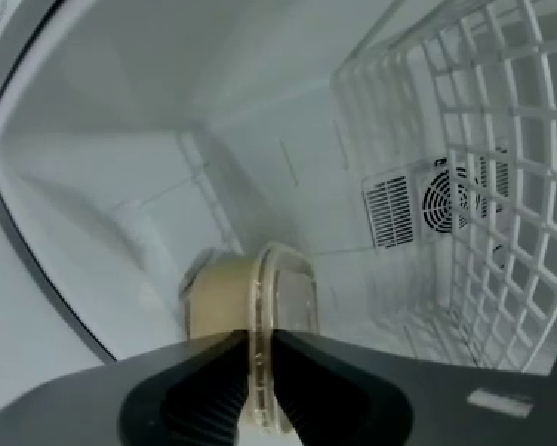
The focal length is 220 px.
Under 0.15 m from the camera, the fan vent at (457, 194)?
no
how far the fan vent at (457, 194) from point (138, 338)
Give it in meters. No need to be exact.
0.33 m
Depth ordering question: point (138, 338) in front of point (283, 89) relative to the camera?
yes
